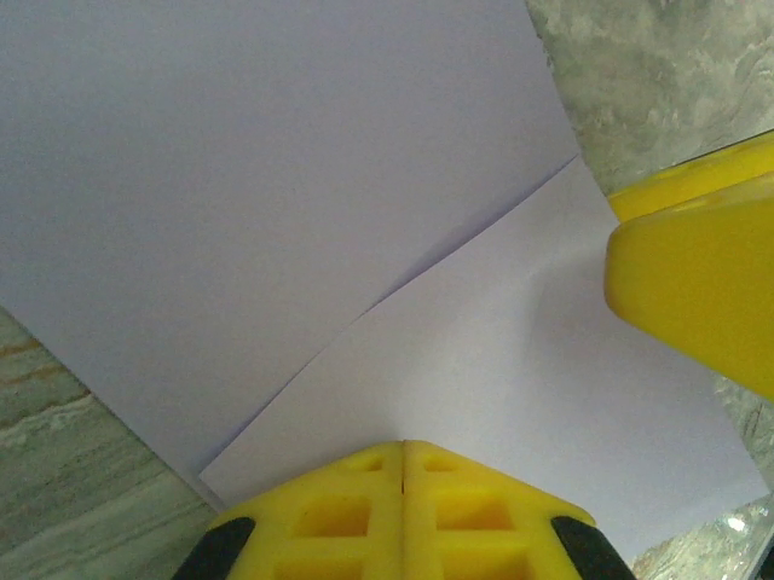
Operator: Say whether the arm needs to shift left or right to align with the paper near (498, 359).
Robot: right
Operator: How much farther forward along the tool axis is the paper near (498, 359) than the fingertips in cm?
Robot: about 1.9 cm
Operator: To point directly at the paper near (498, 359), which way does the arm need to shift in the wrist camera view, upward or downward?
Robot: up
